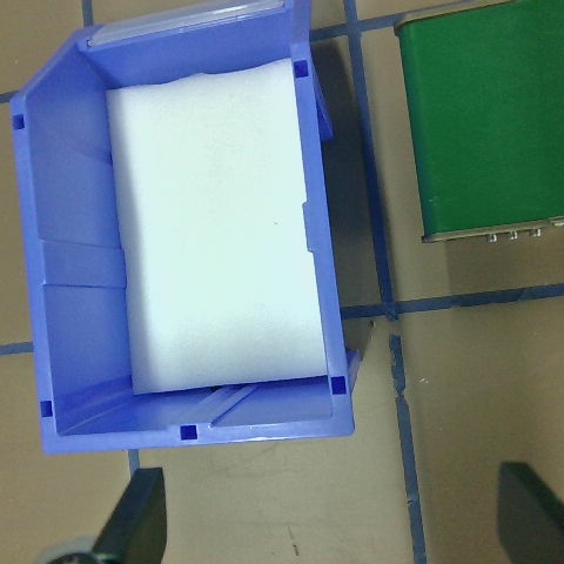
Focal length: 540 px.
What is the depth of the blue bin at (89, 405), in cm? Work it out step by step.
Physical span ≈ 20.0 cm
Opposite edges: (24, 242), (327, 213)
Span in the image = √((327 − 24)² + (242 − 213)²) = 304 px
Distance from the camera = focal length × physical span ÷ span in the image = 540 × 20.0 ÷ 304 = 35.5 cm
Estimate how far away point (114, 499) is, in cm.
49.3
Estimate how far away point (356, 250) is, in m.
0.455
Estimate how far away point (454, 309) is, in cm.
44.0
